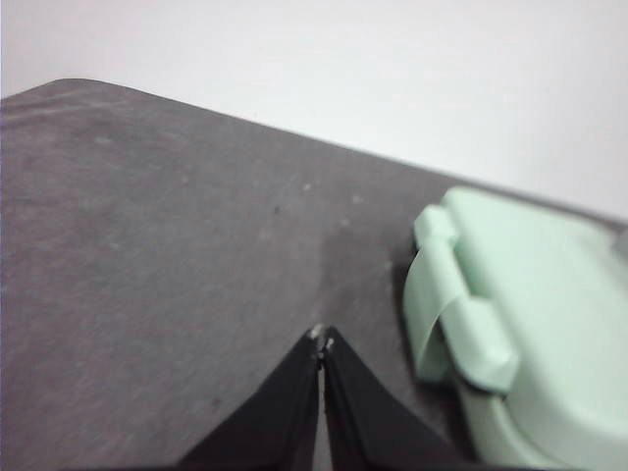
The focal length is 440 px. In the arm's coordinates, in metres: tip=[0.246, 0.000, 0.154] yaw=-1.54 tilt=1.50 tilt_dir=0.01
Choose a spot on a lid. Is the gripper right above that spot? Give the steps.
Lid: at (540, 272)
Where the gripper would land: below the picture
Offset right in the picture ~ 0.157 m
Offset up in the picture ~ 0.161 m
Picture right, in the arm's axes = (cos(yaw), sin(yaw)) = (cos(-1.54), sin(-1.54)) = (0.031, -1.000)
Picture up, in the arm's axes = (-sin(yaw), cos(yaw)) = (1.000, 0.031)
Move = offset right * picture right + offset up * picture up = 0.157 * (0.031, -1.000) + 0.161 * (1.000, 0.031) = (0.166, -0.152) m
New position = tip + move = (0.246, 0.000) + (0.166, -0.152) = (0.412, -0.152) m
Distance to move = sqrt(0.166**2 + (-0.152)**2) = 0.225 m
Lined up (within 0.02 m)? 0.225 >= 0.02, so no
